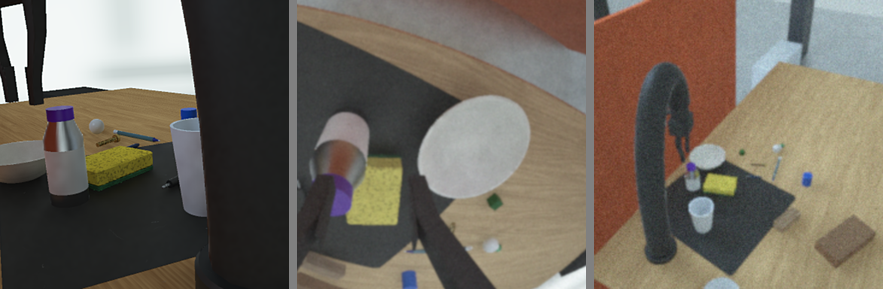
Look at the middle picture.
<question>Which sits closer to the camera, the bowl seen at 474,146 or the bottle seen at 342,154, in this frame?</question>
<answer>The bottle.</answer>
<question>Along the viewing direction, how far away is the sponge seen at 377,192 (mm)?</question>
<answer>About 240mm.</answer>
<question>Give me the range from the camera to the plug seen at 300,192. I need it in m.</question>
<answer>About 0.237m.</answer>
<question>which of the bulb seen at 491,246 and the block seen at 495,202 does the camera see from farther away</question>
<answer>The bulb.</answer>
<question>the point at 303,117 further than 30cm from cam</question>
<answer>No.</answer>
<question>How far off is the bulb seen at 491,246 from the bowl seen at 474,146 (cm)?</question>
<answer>About 23.6cm.</answer>
